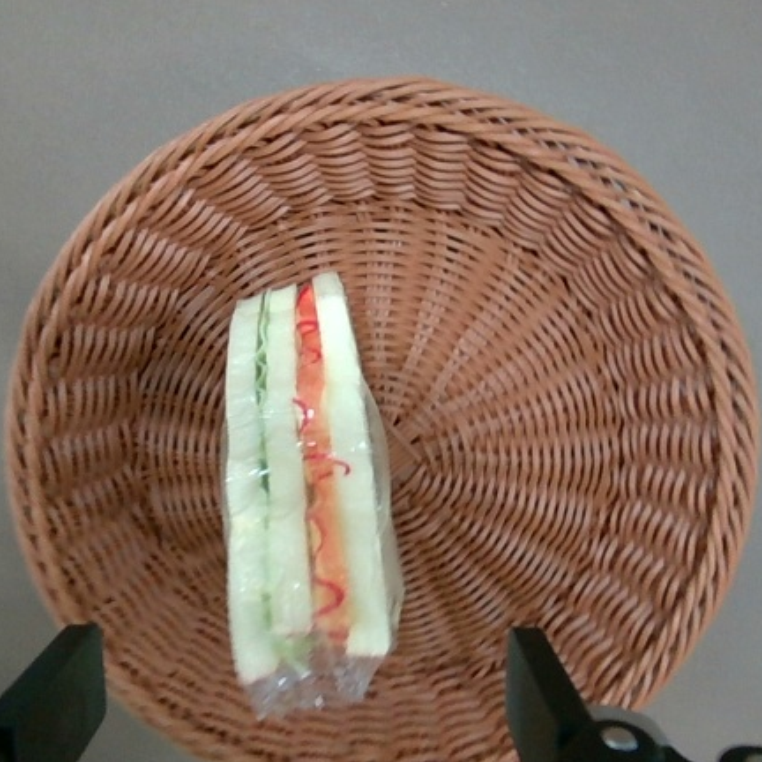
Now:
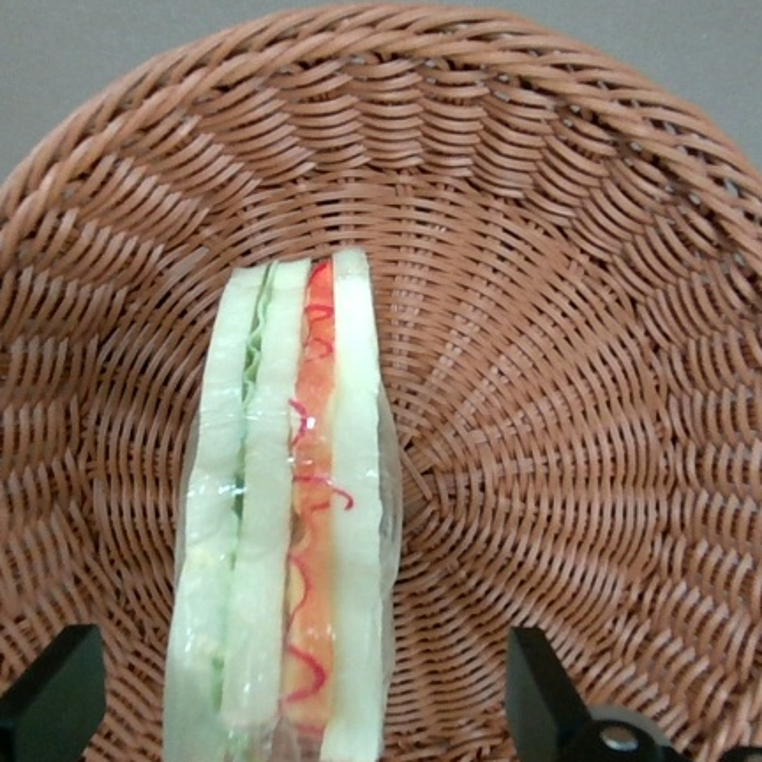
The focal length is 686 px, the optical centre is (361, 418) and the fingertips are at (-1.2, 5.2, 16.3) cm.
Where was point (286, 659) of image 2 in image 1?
[313, 585]
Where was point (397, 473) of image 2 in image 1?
[383, 443]
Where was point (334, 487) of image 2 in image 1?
[334, 459]
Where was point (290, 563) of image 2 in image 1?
[308, 519]
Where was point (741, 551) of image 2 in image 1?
[677, 471]
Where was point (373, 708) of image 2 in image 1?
[381, 613]
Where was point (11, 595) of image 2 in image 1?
[100, 583]
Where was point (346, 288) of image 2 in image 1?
[326, 305]
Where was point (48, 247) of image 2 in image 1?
[92, 307]
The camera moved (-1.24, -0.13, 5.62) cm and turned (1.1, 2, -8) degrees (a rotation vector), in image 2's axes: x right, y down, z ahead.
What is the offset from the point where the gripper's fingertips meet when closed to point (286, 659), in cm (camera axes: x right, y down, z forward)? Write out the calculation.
Same point in image 1: (313, 585)
Lens distortion: small
Corrected for the turn = (313, 585) rotated by (-1.1, -2, 8) degrees = (265, 590)
Parallax in y = 590 - 659 = -69 px
Pixels from centre = 590 - 418 = 172 px
Depth = (focal length · move down - pixels from centre · move ahead) / parallax = (686 · (-0.13) - 172 · 5.62) / (-69) = (-89.18 - 966.64) / (-69) = -1055.82 / (-69) = 15.3 cm
Right of the camera = (x - centre x) · depth / focal length = (286 - 361) · 15.3 / 686 = -1.7 cm
Down from the camera = (y - centre y) · depth / focal length = (659 - 418) · 15.3 / 686 = 5.4 cm
Offset = (right, down, depth) - fingertips = (-1.7, 5.4, 15.3) - (-1.2, 5.2, 16.3) = (-0.5, 0.2, -1.0) cm
Between the fingers? yes
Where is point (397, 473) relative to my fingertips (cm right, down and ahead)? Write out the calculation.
Same point in image 1: (383, 443)
Lens distortion: small
Corrected for the turn = (383, 443) rotated by (-1.1, -2, 8) degrees = (355, 457)
Parallax in x = 355 - 397 = -42 px
Pixels from centre = 355 - 361 = -6 px
Depth = (focal length · move right - pixels from centre · move ahead) / parallax = (686 · (-1.24) - (-6) · 5.62) / (-42) = (-850.64 - (-33.72)) / (-42) = -816.92 / (-42) = 19.5 cm
Right of the camera = (x - centre x) · depth / focal length = (397 - 361) · 19.5 / 686 = 1.0 cm
Down from the camera = (y - centre y) · depth / focal length = (473 - 418) · 19.5 / 686 = 1.6 cm
Offset = (right, down, depth) - fingertips = (1.0, 1.6, 19.5) - (-1.2, 5.2, 16.3) = (2.2, -3.6, 3.2) cm
Between the fingers? no
